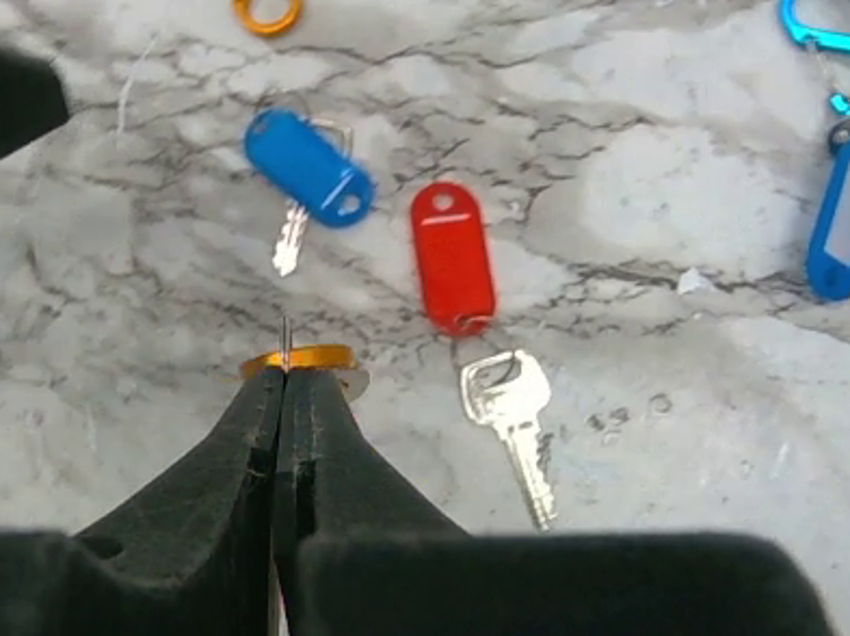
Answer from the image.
Query: Does the blue tag at x=284, y=146 fall inside the right half of the frame?
Result: no
Query: In 'from the camera, the blue tag at x=284, y=146 is on the ___ of the red tag at x=446, y=219', which option is incorrect, right or left?
Result: right
